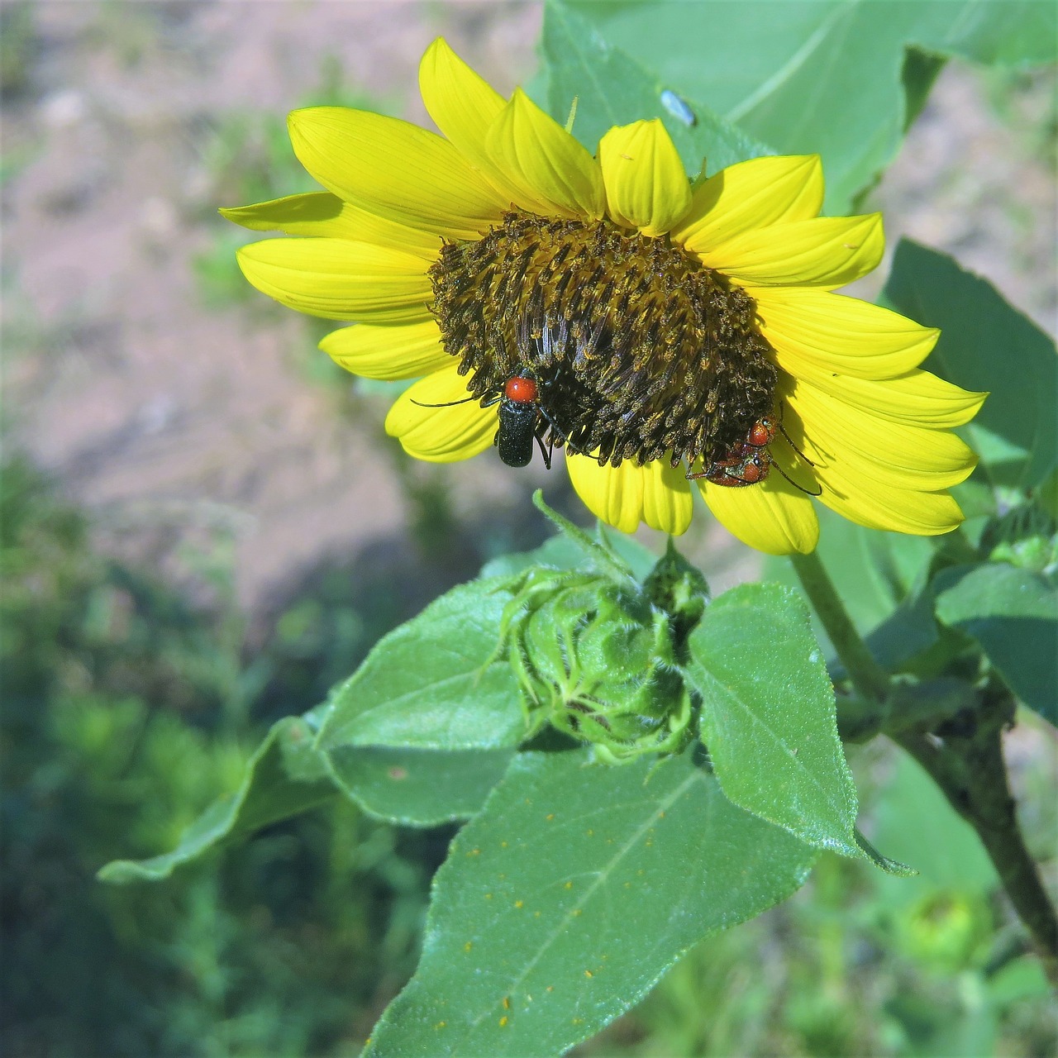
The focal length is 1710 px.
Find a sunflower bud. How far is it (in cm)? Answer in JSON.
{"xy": [602, 667], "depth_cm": 21.6}
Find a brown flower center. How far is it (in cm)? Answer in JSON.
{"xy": [607, 335], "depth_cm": 22.4}
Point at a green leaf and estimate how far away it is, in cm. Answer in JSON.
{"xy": [774, 715], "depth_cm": 20.4}
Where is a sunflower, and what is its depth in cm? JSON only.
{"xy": [618, 314], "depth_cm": 22.1}
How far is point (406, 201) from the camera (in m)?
0.215
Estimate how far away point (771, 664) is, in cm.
20.8
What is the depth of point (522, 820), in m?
0.235
